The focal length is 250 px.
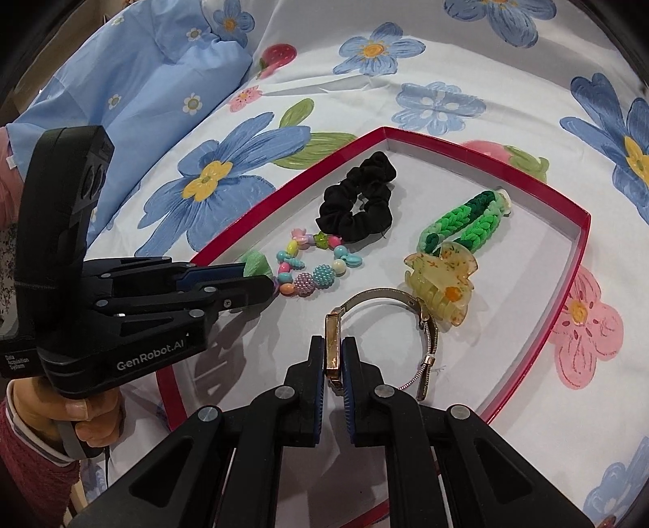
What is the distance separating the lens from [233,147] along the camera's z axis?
310 mm

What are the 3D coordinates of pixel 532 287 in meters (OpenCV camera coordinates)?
(0.124, 0.005, 0.116)

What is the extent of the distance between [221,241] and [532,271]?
0.768ft

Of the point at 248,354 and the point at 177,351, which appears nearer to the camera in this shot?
the point at 177,351

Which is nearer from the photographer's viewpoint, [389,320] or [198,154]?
[389,320]

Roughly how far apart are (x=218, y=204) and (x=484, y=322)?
268 mm

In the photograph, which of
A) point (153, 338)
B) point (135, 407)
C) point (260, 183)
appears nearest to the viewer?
point (153, 338)

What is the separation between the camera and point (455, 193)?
17.0cm

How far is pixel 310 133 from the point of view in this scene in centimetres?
26.3

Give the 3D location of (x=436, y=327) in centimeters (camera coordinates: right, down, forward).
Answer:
(5.5, 2.5, 11.9)

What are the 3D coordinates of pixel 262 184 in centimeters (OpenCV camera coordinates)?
(-7.0, -9.7, 23.9)

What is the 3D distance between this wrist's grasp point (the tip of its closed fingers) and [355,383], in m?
0.048

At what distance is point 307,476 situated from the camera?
100 millimetres

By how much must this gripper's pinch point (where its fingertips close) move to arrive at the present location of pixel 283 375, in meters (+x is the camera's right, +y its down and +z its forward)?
(-0.029, 0.021, 0.010)

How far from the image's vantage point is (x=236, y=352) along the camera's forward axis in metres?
0.157

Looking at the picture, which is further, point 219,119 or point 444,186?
point 219,119

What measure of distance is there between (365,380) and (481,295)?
0.300 ft

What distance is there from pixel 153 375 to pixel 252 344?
4.20 inches

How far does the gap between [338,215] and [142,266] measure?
14.5 cm

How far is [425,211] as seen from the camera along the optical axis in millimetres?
172

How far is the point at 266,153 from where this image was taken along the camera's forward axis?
0.874 feet

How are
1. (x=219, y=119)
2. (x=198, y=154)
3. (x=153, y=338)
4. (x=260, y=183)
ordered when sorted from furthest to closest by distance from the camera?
(x=219, y=119), (x=198, y=154), (x=260, y=183), (x=153, y=338)

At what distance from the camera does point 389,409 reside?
0.066 meters

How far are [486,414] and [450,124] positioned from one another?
268mm

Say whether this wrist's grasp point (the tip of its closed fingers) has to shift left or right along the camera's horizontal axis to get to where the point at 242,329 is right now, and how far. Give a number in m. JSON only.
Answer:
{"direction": "left", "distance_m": 0.062}

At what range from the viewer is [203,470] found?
0.042 m

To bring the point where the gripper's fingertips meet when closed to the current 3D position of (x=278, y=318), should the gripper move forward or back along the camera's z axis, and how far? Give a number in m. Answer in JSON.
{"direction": "forward", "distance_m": 0.033}
